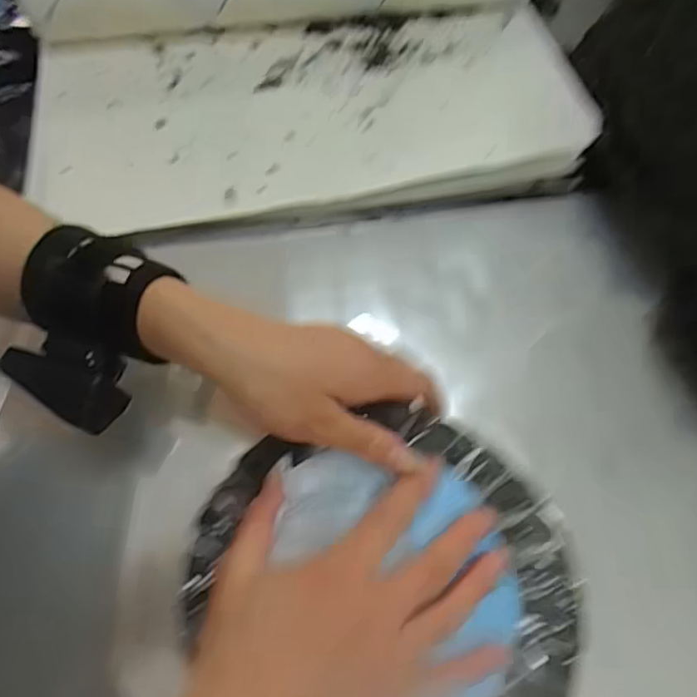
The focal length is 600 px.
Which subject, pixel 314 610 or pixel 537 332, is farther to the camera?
pixel 537 332

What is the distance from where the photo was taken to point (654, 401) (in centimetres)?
40.2

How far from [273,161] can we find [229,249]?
9.1 centimetres

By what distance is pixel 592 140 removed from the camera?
0.445m

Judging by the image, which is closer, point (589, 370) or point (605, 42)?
point (589, 370)

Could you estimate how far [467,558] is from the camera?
0.311 meters

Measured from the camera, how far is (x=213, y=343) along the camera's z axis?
30.8 centimetres

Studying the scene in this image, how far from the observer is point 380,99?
19.61 inches

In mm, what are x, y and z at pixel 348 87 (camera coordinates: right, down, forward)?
(0, -224, 512)

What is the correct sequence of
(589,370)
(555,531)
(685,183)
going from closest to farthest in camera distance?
(555,531) → (685,183) → (589,370)

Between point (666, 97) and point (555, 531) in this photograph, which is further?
point (666, 97)

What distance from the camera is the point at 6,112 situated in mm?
1229

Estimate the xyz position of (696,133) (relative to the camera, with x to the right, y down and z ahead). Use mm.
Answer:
(226, -140, 386)

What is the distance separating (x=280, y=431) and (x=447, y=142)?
0.279m

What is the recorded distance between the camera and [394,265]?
1.433 ft

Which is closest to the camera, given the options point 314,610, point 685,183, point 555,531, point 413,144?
point 314,610

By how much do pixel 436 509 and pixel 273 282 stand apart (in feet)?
0.675

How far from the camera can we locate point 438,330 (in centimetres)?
44.4

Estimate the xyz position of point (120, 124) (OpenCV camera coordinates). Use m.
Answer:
(-0.191, -0.187, 0.501)

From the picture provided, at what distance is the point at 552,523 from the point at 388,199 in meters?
0.269

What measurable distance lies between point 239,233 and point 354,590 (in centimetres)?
27.4

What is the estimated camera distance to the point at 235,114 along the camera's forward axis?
1.606 feet

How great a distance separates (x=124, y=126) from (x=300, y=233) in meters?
0.189
